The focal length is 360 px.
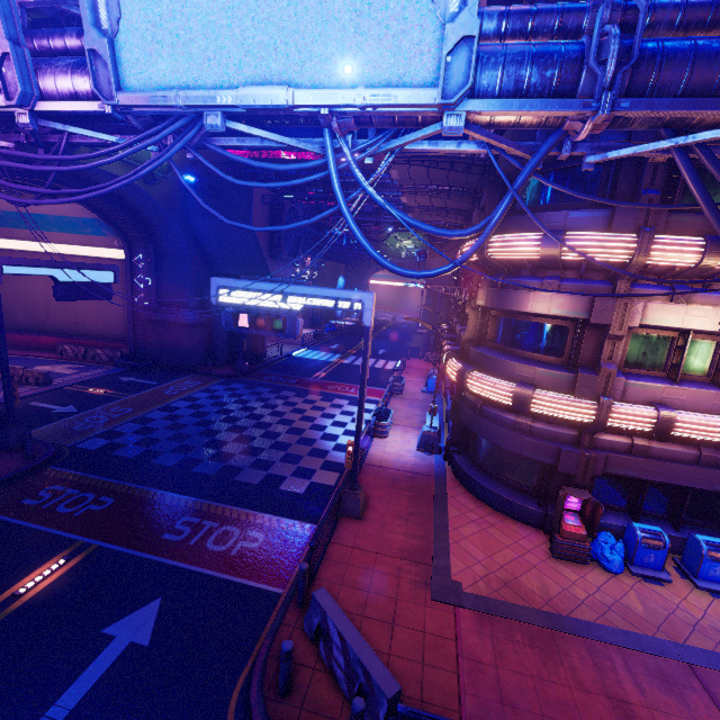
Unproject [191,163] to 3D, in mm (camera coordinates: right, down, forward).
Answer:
(-11592, -13531, 24812)

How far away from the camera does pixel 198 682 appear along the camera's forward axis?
687cm

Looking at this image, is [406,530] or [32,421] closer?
[406,530]

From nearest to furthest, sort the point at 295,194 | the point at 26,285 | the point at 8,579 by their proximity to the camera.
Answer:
1. the point at 8,579
2. the point at 26,285
3. the point at 295,194

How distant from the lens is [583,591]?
961 centimetres

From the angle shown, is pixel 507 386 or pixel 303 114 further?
pixel 507 386

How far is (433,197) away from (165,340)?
2120cm

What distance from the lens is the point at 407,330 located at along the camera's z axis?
6500 centimetres

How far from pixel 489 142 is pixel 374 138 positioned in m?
2.72

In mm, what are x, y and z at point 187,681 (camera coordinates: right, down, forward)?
(-3294, 6127, 6867)

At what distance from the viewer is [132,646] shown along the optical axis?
7.40m

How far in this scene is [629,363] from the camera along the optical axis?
11.3m

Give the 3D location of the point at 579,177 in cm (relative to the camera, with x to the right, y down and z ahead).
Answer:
(659, -547, 1078)

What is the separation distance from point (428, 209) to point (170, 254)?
18.4m

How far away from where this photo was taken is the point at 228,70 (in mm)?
6695

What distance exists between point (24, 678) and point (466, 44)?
13.5 metres

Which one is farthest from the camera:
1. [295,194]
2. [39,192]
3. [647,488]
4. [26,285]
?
[295,194]

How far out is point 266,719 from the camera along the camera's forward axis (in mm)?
6227

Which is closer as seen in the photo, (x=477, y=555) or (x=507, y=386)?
(x=477, y=555)

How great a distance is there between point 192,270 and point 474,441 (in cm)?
2269

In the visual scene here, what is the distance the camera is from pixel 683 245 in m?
9.36

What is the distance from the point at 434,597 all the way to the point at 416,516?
10.5 feet

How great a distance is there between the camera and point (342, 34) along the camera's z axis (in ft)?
20.1
